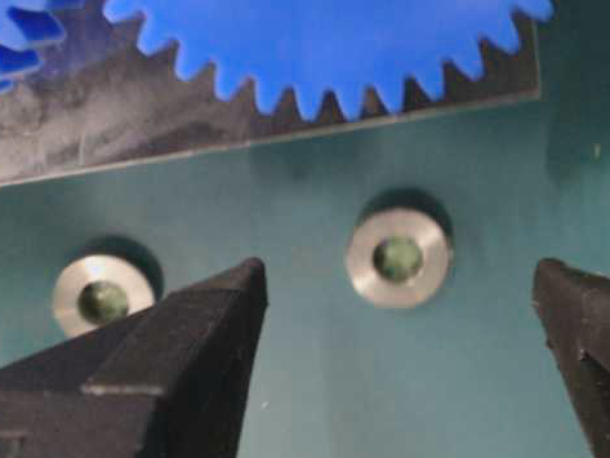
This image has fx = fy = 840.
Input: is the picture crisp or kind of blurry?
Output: it's somewhat blurry, with soft edges and little fine detail.
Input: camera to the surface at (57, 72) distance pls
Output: 6.7 inches
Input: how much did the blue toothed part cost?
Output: can't tell from a photo
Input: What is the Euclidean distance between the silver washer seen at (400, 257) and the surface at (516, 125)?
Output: 1.6 inches
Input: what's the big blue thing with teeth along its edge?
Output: it looks like a gear.
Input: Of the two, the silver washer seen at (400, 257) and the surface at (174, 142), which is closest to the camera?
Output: The surface at (174, 142)
